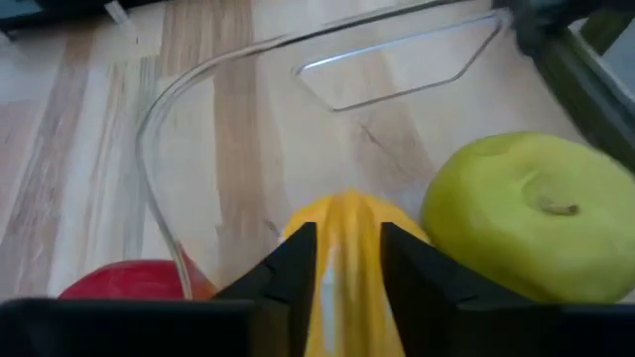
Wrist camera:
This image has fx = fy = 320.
**Question:** Compute the depth difference, the red apple located at (130, 280) minus the surface at (479, 288).
**Answer:** The difference in camera distance, the red apple located at (130, 280) minus the surface at (479, 288), is 58mm.

**Question:** Is it the surface at (30, 80) or the green apple located at (525, 214) that's farther from the camera?
**Answer:** Between the green apple located at (525, 214) and the surface at (30, 80), the one that lies farther from the camera is the surface at (30, 80).

**Question:** Nearer to camera: the surface at (613, 173), or the surface at (30, 229)?
**Answer:** Between the surface at (613, 173) and the surface at (30, 229), the one closer to the camera is the surface at (613, 173).

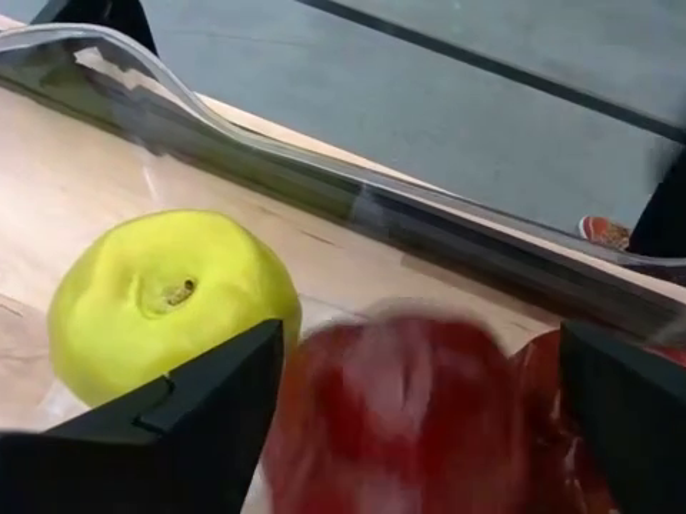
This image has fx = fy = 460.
**Question:** Compute the depth difference, the surface at (39, 89) minus the surface at (193, 227).
**Answer:** The difference in camera distance, the surface at (39, 89) minus the surface at (193, 227), is 98mm.

**Question:** Is it the yellow-green apple located at (172, 309) or the surface at (206, 127) that's farther from the camera?
**Answer:** Between the surface at (206, 127) and the yellow-green apple located at (172, 309), the one that lies farther from the camera is the surface at (206, 127).

**Question:** Nearer to camera: the surface at (40, 40), or the surface at (290, 384)?
**Answer:** Between the surface at (40, 40) and the surface at (290, 384), the one closer to the camera is the surface at (290, 384).

